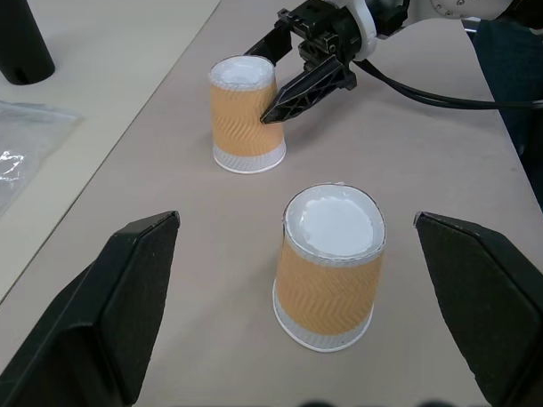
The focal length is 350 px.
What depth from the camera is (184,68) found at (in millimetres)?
452

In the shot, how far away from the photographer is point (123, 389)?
0.217 ft

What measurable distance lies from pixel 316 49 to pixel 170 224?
25.9cm

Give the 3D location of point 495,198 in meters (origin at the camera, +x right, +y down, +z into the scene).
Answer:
(0.186, -0.004, 0.291)

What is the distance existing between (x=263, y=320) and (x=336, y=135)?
19.4cm

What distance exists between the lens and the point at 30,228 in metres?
0.29

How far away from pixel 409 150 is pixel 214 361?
24.6 centimetres

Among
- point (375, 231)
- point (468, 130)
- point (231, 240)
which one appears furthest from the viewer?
point (468, 130)

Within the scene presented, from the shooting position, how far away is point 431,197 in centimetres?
29.2

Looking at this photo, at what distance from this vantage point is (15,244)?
280mm

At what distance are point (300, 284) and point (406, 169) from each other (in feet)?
0.58

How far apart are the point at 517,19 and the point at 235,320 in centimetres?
31.7

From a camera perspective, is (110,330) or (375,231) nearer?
(110,330)

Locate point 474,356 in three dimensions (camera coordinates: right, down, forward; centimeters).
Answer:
(4.4, 3.3, 7.6)

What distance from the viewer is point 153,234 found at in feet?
0.27

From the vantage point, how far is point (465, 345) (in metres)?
0.08

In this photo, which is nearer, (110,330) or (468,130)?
(110,330)

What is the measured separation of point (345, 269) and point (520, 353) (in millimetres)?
115

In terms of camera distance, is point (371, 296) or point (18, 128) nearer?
point (371, 296)

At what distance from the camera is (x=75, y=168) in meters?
0.34

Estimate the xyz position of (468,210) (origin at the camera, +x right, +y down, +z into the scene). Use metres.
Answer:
(0.159, 0.005, 0.284)

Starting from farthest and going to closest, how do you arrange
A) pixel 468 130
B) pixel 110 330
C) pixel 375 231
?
pixel 468 130
pixel 375 231
pixel 110 330

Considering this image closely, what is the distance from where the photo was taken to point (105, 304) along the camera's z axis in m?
0.06
